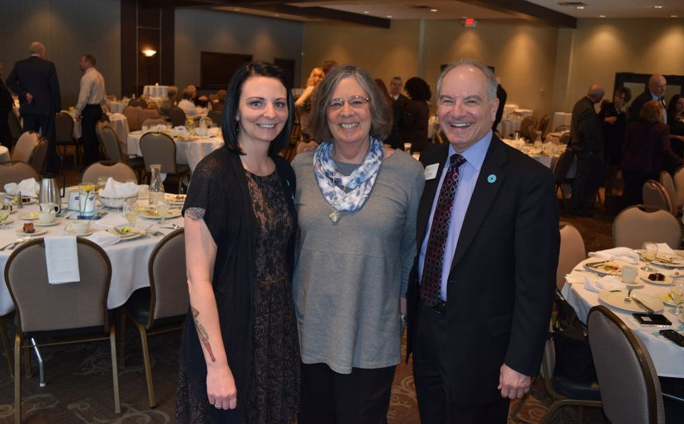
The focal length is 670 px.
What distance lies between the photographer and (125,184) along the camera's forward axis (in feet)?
14.2

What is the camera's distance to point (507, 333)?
2.12 meters

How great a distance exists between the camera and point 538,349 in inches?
81.2

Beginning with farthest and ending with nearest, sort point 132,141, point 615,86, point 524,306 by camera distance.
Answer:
point 615,86, point 132,141, point 524,306

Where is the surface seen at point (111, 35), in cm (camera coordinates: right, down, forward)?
(-579, -444, 1689)

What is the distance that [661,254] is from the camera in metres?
4.01

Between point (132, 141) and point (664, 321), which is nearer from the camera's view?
point (664, 321)

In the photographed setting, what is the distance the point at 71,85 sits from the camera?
16375mm

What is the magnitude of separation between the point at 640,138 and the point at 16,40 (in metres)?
13.3

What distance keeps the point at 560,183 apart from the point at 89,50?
12524 millimetres

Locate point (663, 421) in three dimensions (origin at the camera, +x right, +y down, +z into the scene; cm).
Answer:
(107, 70, 223)

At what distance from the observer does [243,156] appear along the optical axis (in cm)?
205

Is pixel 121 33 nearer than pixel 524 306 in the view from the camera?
No

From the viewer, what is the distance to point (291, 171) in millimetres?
2221

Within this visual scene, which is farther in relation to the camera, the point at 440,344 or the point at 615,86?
the point at 615,86

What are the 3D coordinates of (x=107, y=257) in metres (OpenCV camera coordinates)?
(-1.13, 0.22, 3.24)

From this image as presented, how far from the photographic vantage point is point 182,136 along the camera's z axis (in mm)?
8500

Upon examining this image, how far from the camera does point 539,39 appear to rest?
1759 centimetres

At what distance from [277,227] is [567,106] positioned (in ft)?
53.1

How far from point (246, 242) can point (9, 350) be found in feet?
7.96

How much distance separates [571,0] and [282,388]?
41.0 ft

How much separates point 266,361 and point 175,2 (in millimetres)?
15506

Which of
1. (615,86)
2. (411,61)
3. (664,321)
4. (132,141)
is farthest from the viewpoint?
(411,61)
